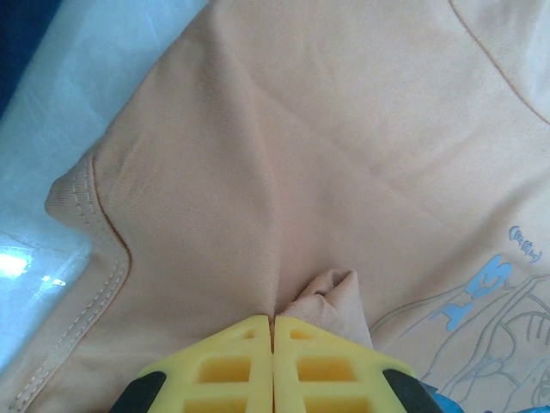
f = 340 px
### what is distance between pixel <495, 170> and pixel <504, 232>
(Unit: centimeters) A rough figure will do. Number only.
3

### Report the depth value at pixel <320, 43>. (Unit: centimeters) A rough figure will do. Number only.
11

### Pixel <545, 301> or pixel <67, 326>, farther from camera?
pixel <545, 301>

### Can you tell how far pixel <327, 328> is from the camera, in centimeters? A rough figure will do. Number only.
12

